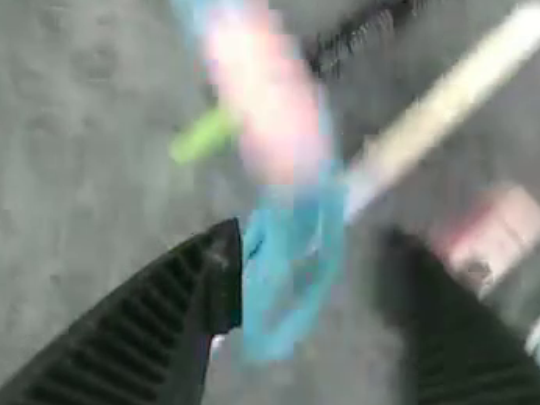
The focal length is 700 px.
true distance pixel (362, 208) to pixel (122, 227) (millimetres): 72
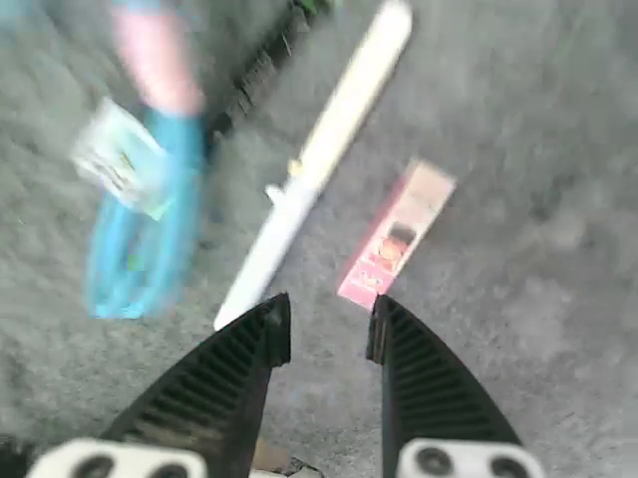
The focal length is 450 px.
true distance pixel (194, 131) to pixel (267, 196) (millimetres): 36
